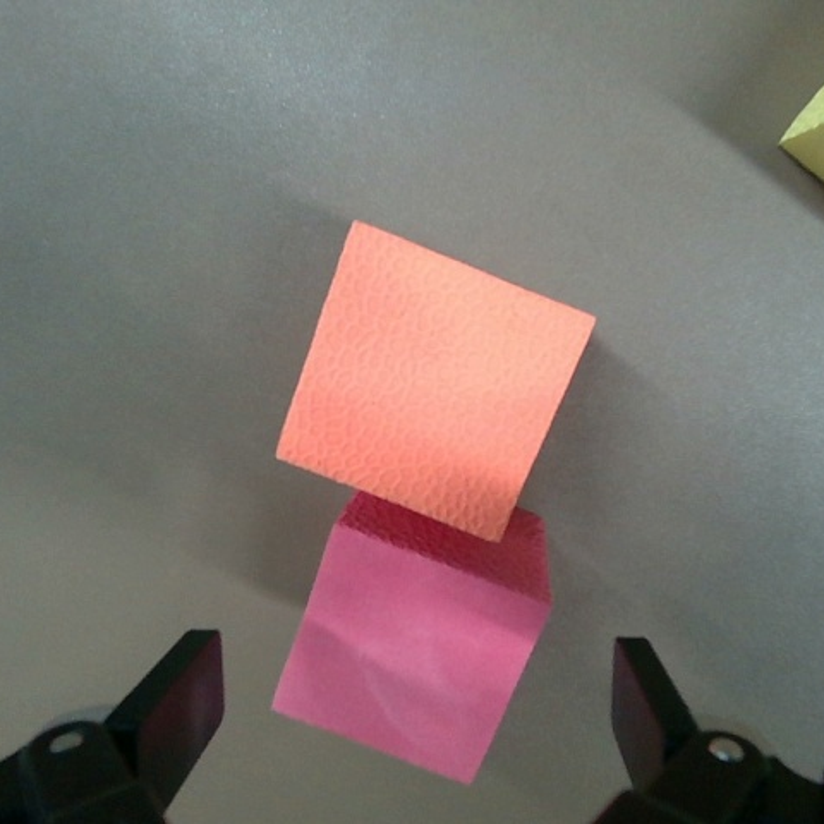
Query: Give the depth of the magenta block at (426,613) relative to the camera. Report lengths in centimeters. Just the number.
Result: 17
Query: Hey, how wide's the orange block at (438,369)? Report lengths in centimeters. Just the number.
Result: 6
Query: What's the distance from my viewpoint to the orange block at (438,369)? Report lengths in centimeters. Just the number.
Result: 16
Query: What's the as-the-crow-flies distance from the magenta block at (426,613) to the orange block at (438,369)? Report lengths in centimeters. Just the number.
Result: 6
